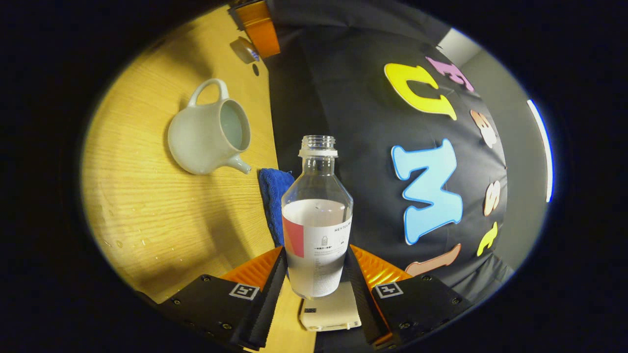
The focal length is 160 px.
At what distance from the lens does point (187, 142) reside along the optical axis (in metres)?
0.093

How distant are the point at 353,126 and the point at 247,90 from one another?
13.00 inches

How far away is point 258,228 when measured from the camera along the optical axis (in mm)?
250

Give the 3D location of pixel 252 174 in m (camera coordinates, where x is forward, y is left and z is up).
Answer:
(0.293, 0.122, 0.014)

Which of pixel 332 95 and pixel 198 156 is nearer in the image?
pixel 198 156

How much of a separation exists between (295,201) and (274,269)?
6.1cm

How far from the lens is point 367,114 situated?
43.7 cm

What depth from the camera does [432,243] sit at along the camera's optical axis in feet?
1.405

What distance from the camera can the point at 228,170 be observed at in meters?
0.212

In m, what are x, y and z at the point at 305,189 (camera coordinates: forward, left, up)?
(0.109, 0.006, -0.007)

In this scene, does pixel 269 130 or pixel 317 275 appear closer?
pixel 317 275

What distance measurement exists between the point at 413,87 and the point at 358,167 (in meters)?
0.443

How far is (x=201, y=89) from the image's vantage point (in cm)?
9.3

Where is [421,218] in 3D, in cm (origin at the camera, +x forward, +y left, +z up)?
(42.8, -36.7, -15.0)

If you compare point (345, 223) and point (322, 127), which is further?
point (322, 127)

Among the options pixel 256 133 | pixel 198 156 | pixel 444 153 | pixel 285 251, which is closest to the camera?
pixel 198 156

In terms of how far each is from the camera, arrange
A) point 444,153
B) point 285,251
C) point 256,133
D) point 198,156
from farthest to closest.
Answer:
point 444,153 → point 256,133 → point 285,251 → point 198,156

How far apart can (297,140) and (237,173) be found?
27.5 centimetres

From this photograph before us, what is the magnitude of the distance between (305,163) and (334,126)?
1.252 feet

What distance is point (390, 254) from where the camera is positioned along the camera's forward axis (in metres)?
0.438

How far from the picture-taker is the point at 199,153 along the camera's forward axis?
0.329ft

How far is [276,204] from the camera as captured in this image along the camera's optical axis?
289mm

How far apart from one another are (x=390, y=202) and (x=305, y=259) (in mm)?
405
